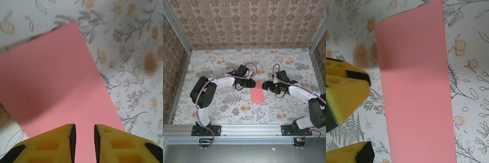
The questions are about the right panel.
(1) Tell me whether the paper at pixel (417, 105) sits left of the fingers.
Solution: Yes.
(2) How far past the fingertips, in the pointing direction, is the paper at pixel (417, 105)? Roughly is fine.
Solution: Only counting the approach direction, the paper at pixel (417, 105) is forward of the fingertip plane by 0.08 m.
